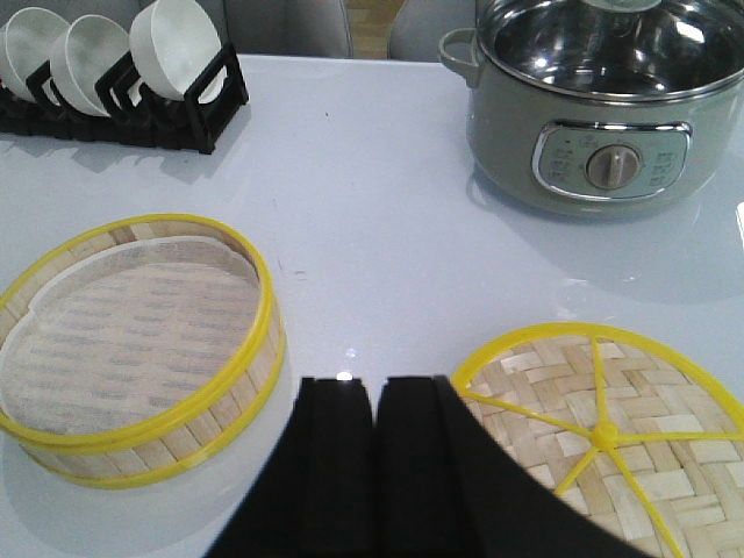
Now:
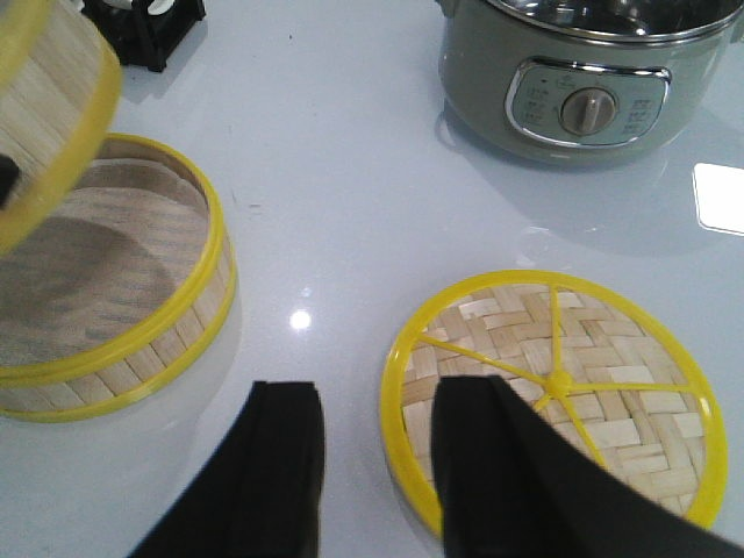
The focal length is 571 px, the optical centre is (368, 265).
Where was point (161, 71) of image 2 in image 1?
[210, 153]
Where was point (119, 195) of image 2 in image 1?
[176, 270]
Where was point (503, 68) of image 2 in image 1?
[528, 132]
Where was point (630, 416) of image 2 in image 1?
[681, 467]
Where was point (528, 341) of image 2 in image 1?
[572, 393]
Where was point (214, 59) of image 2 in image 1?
[257, 139]
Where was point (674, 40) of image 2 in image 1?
[692, 95]
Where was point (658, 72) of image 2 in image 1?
[678, 126]
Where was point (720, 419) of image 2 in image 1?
out of view
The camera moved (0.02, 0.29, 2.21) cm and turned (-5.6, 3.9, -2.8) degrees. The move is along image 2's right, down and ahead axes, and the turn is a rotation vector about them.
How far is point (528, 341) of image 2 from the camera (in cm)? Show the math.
Match in image 1: (572, 393)
Lens distortion: small
Corrected for the turn = (572, 393) rotated by (5.6, -3.9, 2.8) degrees = (521, 342)
Parallax in x = 521 - 528 = -7 px, too small to triangulate
Depth by eye ≈ 39.0 cm
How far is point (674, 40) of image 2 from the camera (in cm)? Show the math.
Match in image 1: (692, 95)
Lens distortion: small
Corrected for the turn = (692, 95) rotated by (5.6, -3.9, 2.8) degrees = (661, 55)
Parallax in y = 55 - 40 = 15 px
Pixels from centre = 55 - 265 = -210 px
Depth = (focal length · move down - pixels from centre · move ahead) / parallax = (571 · 0.29 - (-210) · 2.21) / 15 = (165.59 - (-464.1)) / 15 = 629.69 / 15 = 42.0 cm
